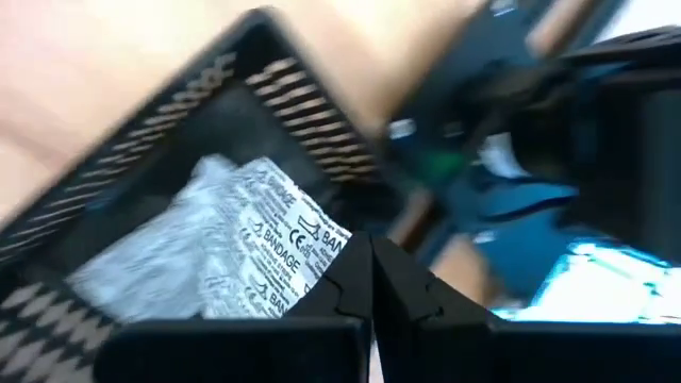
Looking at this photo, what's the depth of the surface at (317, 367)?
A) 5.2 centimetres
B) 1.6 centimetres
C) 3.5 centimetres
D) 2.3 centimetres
C
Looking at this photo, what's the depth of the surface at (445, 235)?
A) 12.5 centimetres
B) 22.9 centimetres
B
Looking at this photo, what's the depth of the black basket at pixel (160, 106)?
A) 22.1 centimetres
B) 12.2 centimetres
B
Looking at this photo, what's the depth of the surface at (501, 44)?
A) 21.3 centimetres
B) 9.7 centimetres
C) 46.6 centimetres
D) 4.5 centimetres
A
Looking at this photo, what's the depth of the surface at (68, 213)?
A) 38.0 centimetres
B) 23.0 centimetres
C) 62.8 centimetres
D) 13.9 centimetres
D
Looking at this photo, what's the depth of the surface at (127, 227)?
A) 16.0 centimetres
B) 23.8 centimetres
A
